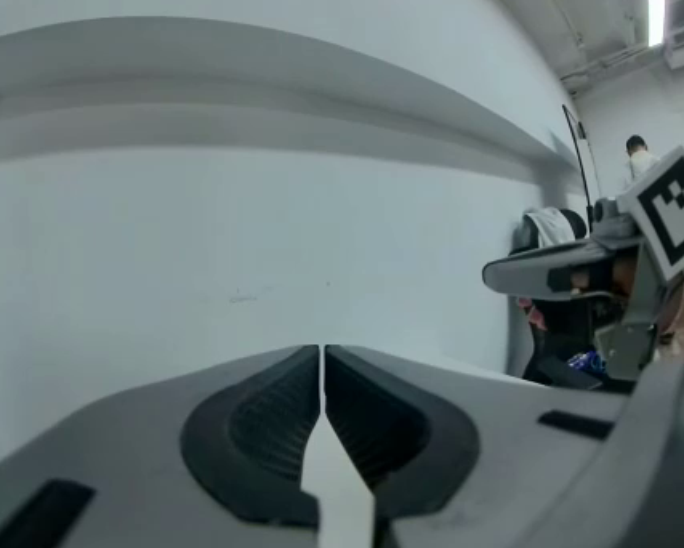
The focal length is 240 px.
Prompt: Give the depth of the spot at pixel (114, 191) relative to the camera. Answer in cm.
Response: Roughly 28.5 centimetres from the viewpoint.

Prompt: How far is the spot at pixel (417, 135) from where the picture was taken? Answer in cm.
Response: 63.3 centimetres from the camera.

Prompt: depth of the spot at pixel (519, 100)
Answer in cm.
Response: About 73.5 centimetres from the camera.

Prompt: which one is more distant the spot at pixel (266, 106) or the spot at pixel (418, 308)
Response: The spot at pixel (418, 308) is farther.

Prompt: What is the distance between the camera and the spot at pixel (92, 178)? Answer in cm.
Response: 26.0 centimetres, roughly.

Prompt: How far from the camera would you say the spot at pixel (414, 212) is? Answer in cm.
Response: 62.8 centimetres, roughly.

Prompt: Give me the direct distance from the spot at pixel (114, 191) to the spot at pixel (266, 106). Answer in cm.
Response: Straight line: 33.9 centimetres.

